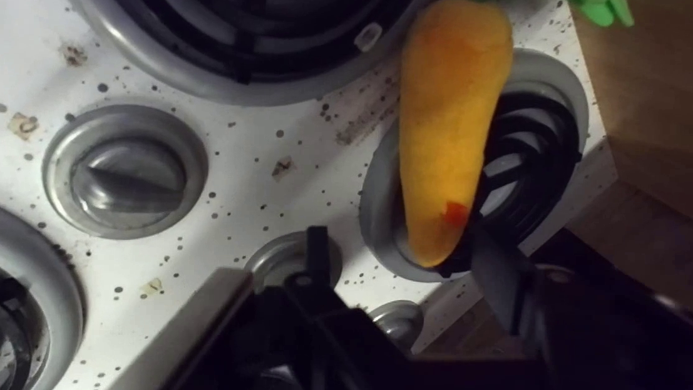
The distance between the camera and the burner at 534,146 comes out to 23.5 cm.
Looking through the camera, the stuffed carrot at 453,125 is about 16.5 cm away.
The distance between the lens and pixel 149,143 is 15.5 cm.
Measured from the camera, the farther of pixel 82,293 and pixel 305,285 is pixel 82,293.
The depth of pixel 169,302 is 20.5 cm.
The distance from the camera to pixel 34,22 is 13.0 cm.
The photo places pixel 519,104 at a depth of 21.3 cm.
